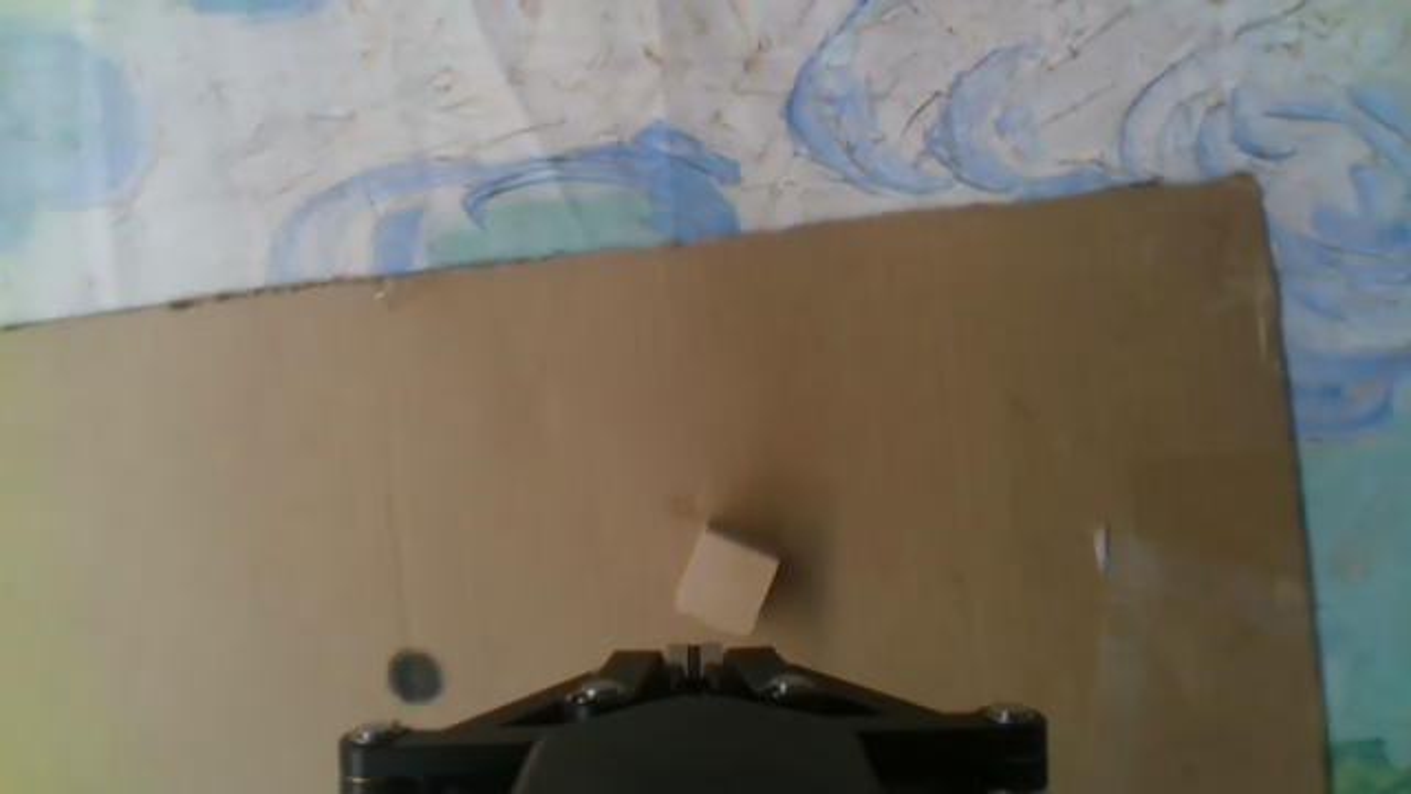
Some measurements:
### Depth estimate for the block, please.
The range from the camera to the block is 36.6 centimeters.

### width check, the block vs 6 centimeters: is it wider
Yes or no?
no

